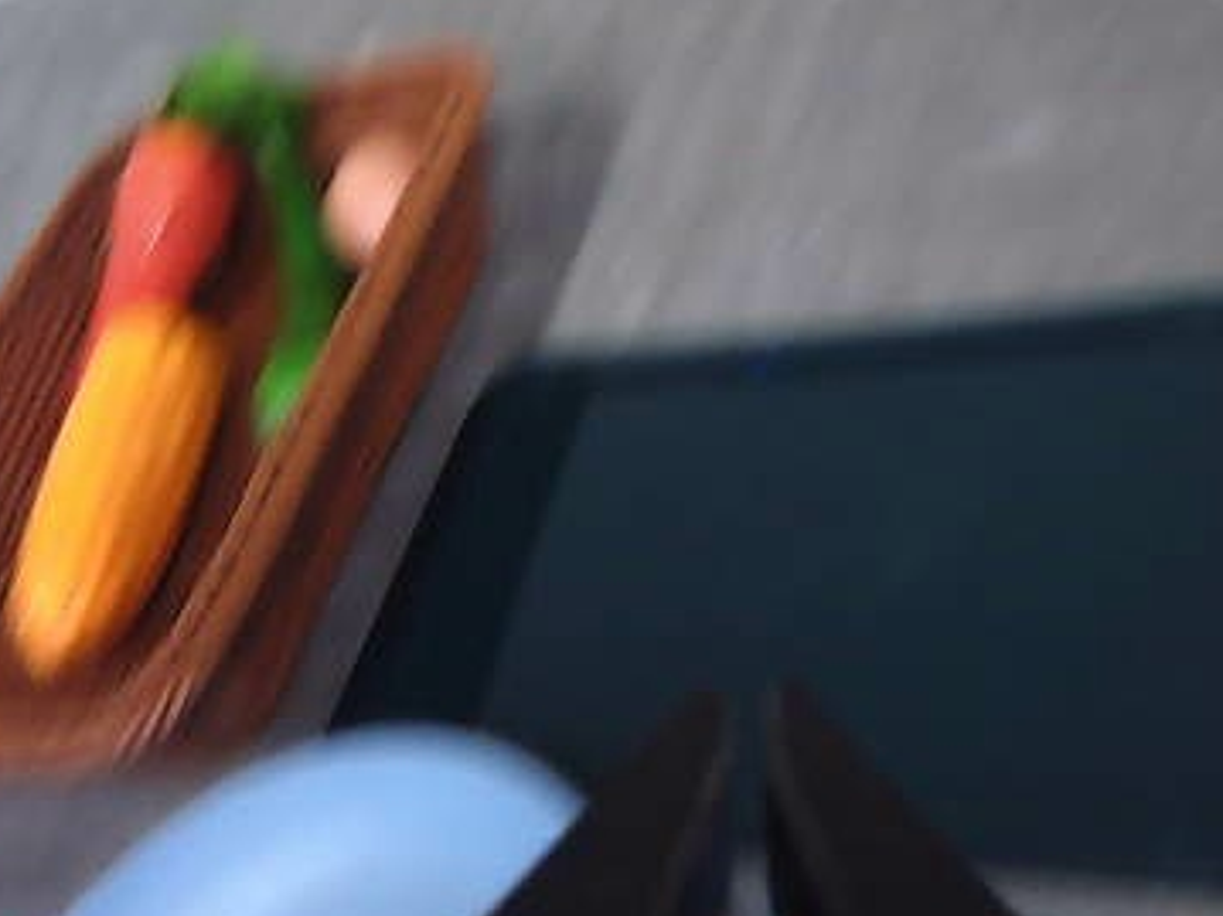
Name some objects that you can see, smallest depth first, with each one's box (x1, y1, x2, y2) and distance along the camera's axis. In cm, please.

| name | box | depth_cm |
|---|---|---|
| yellow corn | [7, 303, 228, 681] | 49.2 |
| pink round toy food | [324, 129, 419, 266] | 53.4 |
| red toy vegetable | [85, 119, 242, 358] | 57.7 |
| green toy vegetable | [167, 41, 351, 436] | 58.6 |

